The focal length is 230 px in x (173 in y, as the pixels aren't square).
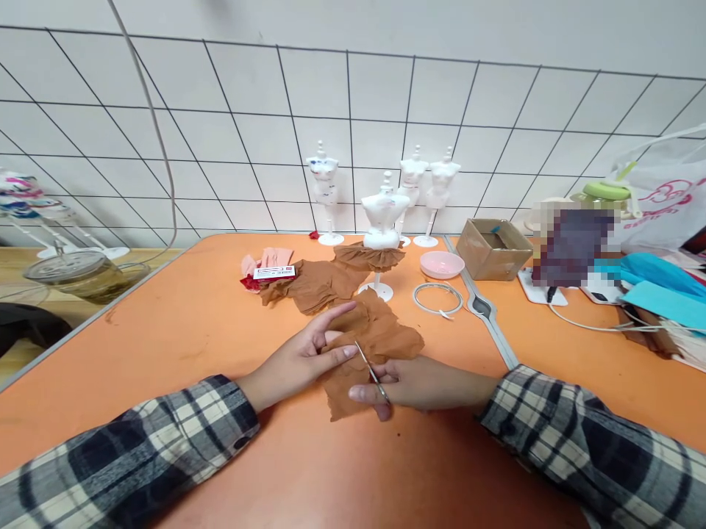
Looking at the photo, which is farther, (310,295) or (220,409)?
(310,295)

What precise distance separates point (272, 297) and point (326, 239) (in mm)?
243

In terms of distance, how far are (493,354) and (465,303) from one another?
11.4 centimetres

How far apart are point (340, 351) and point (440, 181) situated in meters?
0.41

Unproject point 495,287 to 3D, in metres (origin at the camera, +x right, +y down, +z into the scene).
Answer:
(0.279, 0.059, 0.413)

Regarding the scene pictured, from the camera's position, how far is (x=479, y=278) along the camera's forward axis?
424 mm

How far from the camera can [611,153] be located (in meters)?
0.39

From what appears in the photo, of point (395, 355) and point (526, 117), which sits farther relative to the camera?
point (526, 117)

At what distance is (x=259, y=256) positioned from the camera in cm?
52.9

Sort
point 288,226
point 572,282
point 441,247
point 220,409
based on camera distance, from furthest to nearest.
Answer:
point 288,226 > point 441,247 > point 572,282 > point 220,409

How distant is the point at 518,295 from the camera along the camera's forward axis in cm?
38.8

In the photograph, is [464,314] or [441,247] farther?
[441,247]

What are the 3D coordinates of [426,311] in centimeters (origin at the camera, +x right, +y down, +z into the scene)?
(12.3, 10.4, 37.0)

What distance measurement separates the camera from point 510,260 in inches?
14.62

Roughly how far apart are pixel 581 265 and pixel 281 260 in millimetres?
564

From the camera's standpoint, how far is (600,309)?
0.35 m

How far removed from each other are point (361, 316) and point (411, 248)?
0.904 feet

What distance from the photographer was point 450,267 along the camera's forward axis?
1.476ft

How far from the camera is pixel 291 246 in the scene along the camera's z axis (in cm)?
55.9

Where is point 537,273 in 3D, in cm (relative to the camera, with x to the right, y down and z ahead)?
(30.8, 2.1, 34.3)

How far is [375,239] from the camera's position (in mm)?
294

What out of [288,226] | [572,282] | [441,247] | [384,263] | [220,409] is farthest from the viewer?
[288,226]

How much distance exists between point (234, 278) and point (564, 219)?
0.60m
